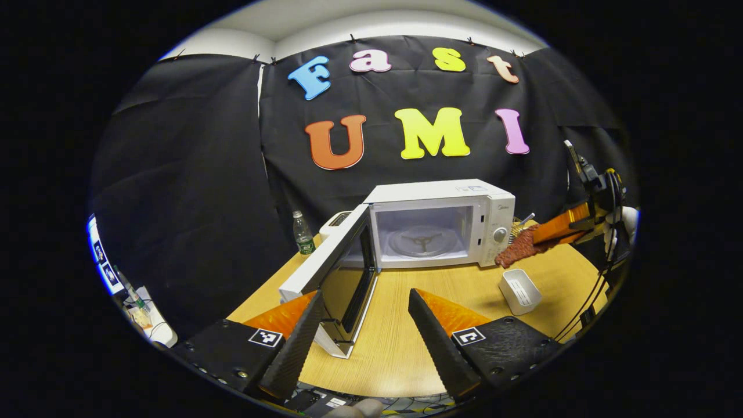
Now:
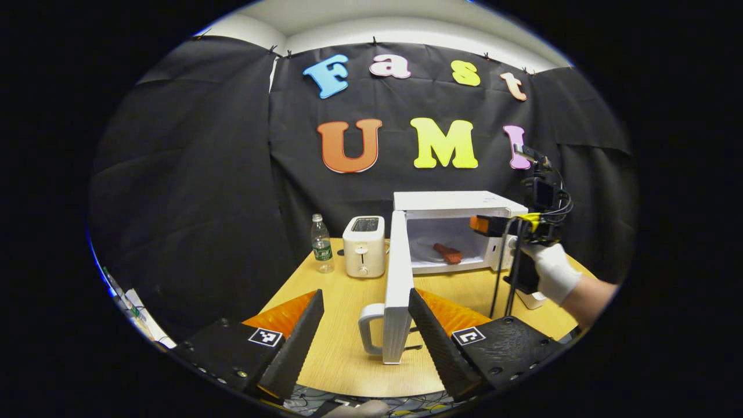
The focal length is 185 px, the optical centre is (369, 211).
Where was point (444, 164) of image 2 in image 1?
[433, 153]
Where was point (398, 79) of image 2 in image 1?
[379, 73]
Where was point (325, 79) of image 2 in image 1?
[308, 81]
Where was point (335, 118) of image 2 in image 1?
[321, 118]
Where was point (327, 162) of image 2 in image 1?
[317, 161]
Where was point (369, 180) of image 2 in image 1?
[358, 175]
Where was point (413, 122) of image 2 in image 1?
[397, 114]
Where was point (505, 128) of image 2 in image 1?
[497, 112]
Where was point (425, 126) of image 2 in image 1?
[410, 117]
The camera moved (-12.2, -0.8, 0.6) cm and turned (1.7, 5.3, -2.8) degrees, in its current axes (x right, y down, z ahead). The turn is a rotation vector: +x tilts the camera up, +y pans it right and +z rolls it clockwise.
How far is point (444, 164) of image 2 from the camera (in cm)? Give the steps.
In image 1: (433, 153)
Lens distortion: too large to triangulate
Estimated depth ≈ 81.7 cm
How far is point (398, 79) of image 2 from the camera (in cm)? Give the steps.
In image 1: (379, 73)
Lens distortion: too large to triangulate
Estimated depth ≈ 70.6 cm
